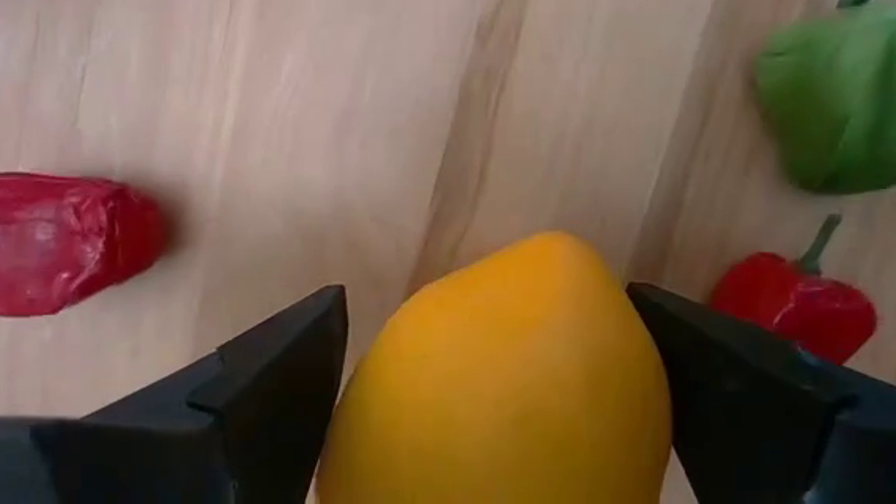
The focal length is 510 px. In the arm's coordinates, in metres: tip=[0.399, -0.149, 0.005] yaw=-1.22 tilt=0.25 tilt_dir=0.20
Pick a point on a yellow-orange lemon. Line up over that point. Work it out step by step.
Yellow-orange lemon: pixel (512, 363)
Spot straight below the gripper: (484, 315)
Gap right in the image ≈ -0.001 m
Gap up in the image ≈ 0.004 m
Image right, in the arm's axes = (cos(yaw), sin(yaw)) = (cos(-1.22), sin(-1.22)) = (0.344, -0.939)
Image up, in the arm's axes = (-sin(yaw), cos(yaw)) = (0.939, 0.344)
Move = gap right × image right + gap up × image up = -0.001 × (0.344, -0.939) + 0.004 × (0.939, 0.344) = (0.003, 0.002) m
New position = tip + move = (0.399, -0.149) + (0.003, 0.002) = (0.402, -0.147) m
Distance to move = √(0.003² + 0.002²) = 0.004 m
Lined up before moving (within 0.02 m)? 0.004 < 0.02, so yes
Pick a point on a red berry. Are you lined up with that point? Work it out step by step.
Red berry: pixel (40, 241)
Spot straight below the gripper: (484, 315)
Gap right in the image ≈ -0.086 m
Gap up in the image ≈ 0.018 m
Image right, in the arm's axes = (cos(yaw), sin(yaw)) = (cos(-1.22), sin(-1.22)) = (0.344, -0.939)
Image up, in the arm's axes = (-sin(yaw), cos(yaw)) = (0.939, 0.344)
Move = gap right × image right + gap up × image up = -0.086 × (0.344, -0.939) + 0.018 × (0.939, 0.344) = (-0.013, 0.087) m
New position = tip + move = (0.399, -0.149) + (-0.013, 0.087) = (0.386, -0.062) m
Distance to move = √((-0.013)² + 0.087²) = 0.088 m
Lined up (within 0.02 m)? 0.088 ≥ 0.02, so no
